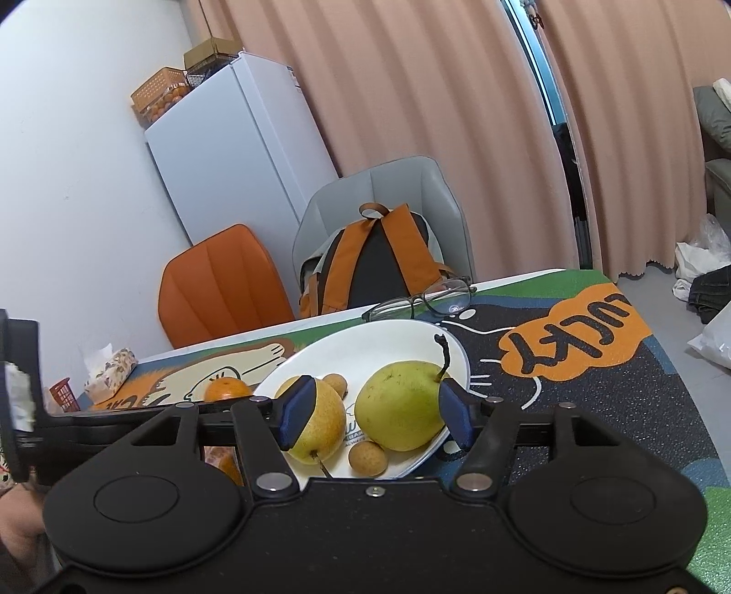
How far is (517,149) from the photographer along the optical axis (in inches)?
48.77

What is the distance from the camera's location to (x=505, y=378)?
266 mm

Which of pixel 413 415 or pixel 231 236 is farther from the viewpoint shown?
pixel 231 236

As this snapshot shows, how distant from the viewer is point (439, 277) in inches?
25.65

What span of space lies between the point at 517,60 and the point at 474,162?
51.1 cm

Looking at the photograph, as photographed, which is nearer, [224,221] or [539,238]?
[224,221]

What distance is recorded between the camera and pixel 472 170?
1.326m

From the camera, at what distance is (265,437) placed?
7.4 cm

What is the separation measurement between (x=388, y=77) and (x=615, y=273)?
4.541ft

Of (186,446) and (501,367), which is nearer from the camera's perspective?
(186,446)

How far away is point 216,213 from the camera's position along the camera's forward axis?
1116 mm

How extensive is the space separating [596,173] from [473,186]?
572 millimetres

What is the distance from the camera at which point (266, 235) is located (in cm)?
112.5

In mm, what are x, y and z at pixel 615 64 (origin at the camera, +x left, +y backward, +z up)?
(-1017, -894, 1010)

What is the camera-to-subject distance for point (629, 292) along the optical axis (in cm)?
130.0

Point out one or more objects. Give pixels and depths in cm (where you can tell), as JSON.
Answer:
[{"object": "yellow pear", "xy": [327, 422], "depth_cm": 22.2}, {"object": "plate", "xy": [365, 347], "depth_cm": 33.8}, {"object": "tangerine", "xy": [226, 388]}, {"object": "green pear", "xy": [398, 405], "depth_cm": 19.7}, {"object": "red basket", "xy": [61, 393]}, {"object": "tissue box", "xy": [110, 370], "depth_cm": 56.5}]

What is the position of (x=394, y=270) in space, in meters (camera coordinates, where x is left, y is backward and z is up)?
(-0.038, -0.686, 0.064)

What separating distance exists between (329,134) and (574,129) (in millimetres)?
1054
